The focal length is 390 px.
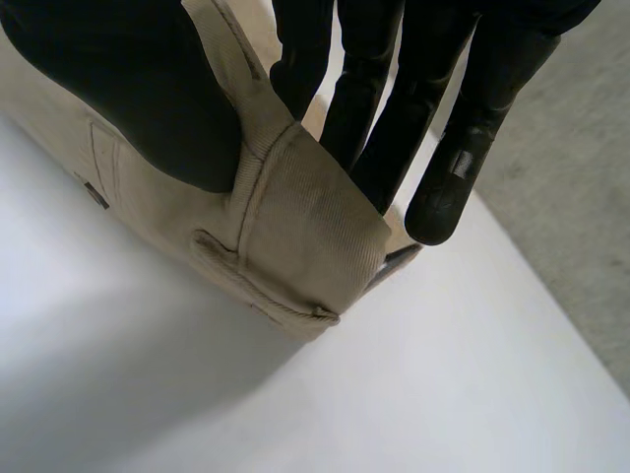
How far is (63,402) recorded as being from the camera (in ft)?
0.585

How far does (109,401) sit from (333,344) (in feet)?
0.519

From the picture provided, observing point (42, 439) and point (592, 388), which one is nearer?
point (42, 439)

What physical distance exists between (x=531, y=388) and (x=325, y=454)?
0.318 meters

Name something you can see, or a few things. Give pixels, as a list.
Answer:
- shorts [286, 247]

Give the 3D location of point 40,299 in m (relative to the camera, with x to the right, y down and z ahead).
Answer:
(-0.138, 0.034, 0.196)

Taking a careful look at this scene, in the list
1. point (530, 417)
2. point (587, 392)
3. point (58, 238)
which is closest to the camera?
point (58, 238)

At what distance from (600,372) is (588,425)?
0.158 m

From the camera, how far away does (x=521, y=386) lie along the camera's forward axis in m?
0.431

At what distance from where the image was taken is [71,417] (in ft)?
0.581

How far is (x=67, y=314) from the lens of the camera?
0.199 m

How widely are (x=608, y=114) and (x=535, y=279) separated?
26.9 centimetres

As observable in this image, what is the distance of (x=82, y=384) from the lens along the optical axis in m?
0.186

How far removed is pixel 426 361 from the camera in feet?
1.155

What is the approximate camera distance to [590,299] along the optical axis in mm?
613

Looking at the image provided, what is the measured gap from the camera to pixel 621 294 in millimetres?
585

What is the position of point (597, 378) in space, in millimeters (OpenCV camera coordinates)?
(428, 218, 576)

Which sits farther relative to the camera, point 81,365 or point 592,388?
point 592,388
